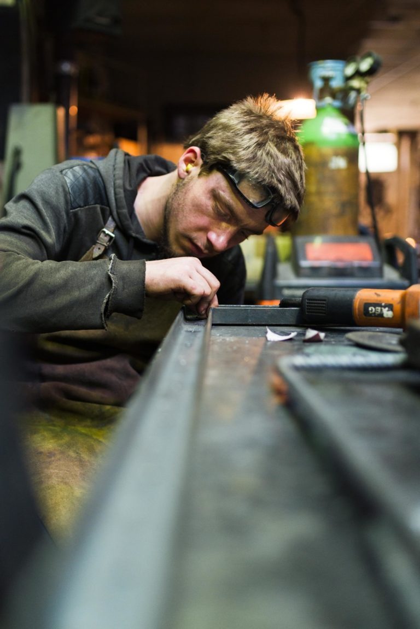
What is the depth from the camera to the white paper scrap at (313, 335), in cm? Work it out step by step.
Edges: (304, 335), (325, 335)
True size across the line of sight ≈ 3.4 cm
Size in pixels = 325 − 304 = 21 px
Focal length ≈ 600 px
Depth = focal length × true size / size in pixels = 600 × 3.4 / 21 = 97.1 cm
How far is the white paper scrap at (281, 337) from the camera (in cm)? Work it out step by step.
Edges: (266, 331), (296, 335)
True size across the line of sight ≈ 5.1 cm
Size in pixels = √((296 − 266)² + (335 − 331)²) = 30 px
Depth = focal length × true size / size in pixels = 600 × 5.1 / 30 = 102.0 cm
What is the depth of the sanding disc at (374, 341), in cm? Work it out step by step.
Edges: (345, 337), (399, 341)
True size across the line of sight ≈ 7.9 cm
Size in pixels = √((399 − 345)² + (341 − 337)²) = 54 px
Depth = focal length × true size / size in pixels = 600 × 7.9 / 54 = 87.8 cm
